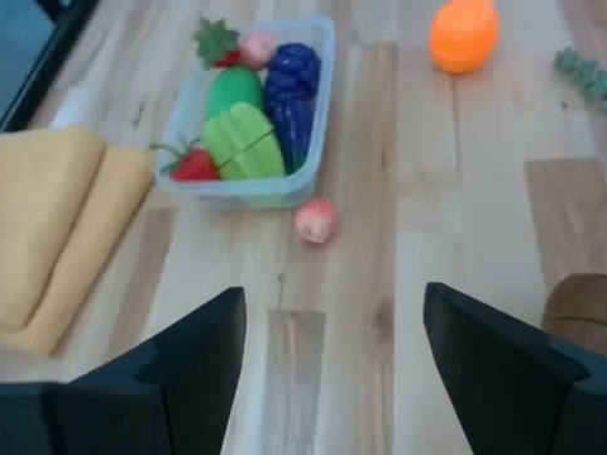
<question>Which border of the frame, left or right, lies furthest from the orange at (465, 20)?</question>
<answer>left</answer>
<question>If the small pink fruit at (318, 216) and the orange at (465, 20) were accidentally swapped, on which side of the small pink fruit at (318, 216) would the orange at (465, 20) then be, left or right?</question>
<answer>left</answer>
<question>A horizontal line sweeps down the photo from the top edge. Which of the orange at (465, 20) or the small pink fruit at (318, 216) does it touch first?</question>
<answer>the orange</answer>
